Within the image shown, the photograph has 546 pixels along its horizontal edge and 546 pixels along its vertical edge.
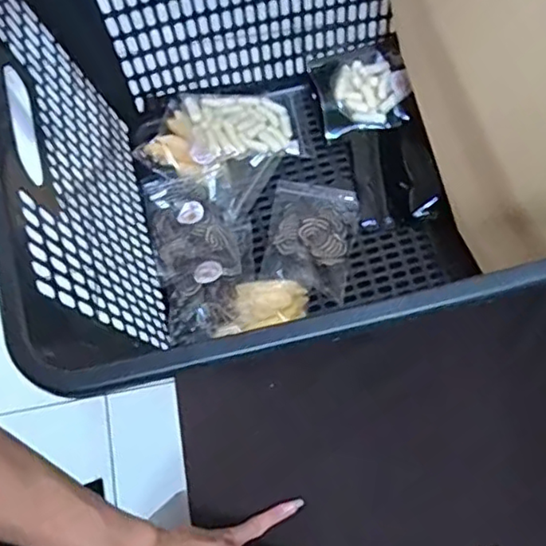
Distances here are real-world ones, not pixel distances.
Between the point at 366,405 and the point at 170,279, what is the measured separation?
0.241 m

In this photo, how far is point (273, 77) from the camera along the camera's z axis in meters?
0.750

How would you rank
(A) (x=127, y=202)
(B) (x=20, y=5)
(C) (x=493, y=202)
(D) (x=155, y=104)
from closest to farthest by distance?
(B) (x=20, y=5) < (C) (x=493, y=202) < (A) (x=127, y=202) < (D) (x=155, y=104)

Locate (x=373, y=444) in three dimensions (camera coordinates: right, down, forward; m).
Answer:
(0.103, 0.175, 0.629)

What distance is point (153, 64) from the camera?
0.686 m

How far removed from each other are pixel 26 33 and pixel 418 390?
48.6 cm

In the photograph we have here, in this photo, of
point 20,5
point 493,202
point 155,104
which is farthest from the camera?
point 155,104

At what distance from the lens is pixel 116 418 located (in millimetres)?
1448

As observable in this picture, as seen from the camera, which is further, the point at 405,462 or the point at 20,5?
the point at 405,462

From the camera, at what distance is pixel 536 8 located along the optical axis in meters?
0.505

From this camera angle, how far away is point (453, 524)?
60.6cm

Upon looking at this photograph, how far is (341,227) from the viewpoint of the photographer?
27.14 inches

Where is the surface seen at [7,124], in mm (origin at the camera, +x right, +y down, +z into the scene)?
(-178, -100, 430)

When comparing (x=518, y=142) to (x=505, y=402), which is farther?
(x=505, y=402)

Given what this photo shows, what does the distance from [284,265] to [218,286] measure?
73 mm

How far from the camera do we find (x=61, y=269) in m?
0.435

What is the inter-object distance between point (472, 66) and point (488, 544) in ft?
1.517

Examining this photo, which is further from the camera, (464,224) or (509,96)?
(464,224)

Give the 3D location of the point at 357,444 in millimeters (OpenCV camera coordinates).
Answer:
(86, 174, 629)

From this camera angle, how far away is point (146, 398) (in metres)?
1.453

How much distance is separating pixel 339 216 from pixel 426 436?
25.4 cm

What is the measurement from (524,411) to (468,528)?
130mm

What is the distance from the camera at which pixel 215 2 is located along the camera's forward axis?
0.645 meters
